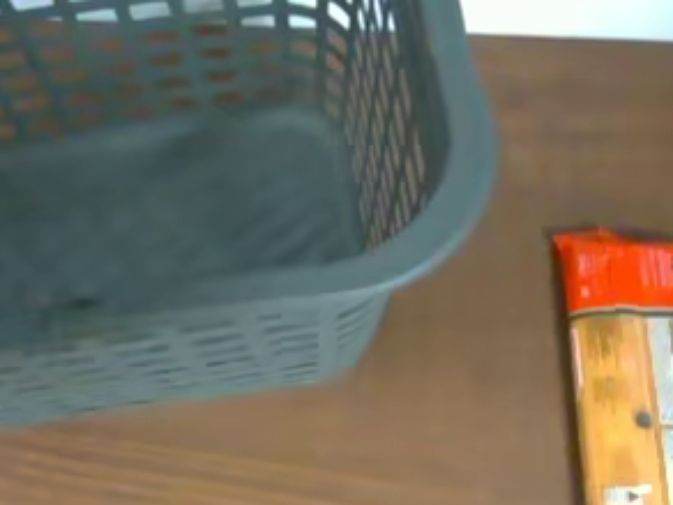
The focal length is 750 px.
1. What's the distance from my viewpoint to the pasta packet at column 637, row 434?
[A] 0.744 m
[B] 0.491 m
[B]
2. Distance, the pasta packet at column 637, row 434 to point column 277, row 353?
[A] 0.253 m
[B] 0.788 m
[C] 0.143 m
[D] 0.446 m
[A]
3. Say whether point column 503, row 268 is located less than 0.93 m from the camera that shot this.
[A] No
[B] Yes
[B]
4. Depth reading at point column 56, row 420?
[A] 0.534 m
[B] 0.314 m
[A]
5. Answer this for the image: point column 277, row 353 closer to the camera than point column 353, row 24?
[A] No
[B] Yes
[B]
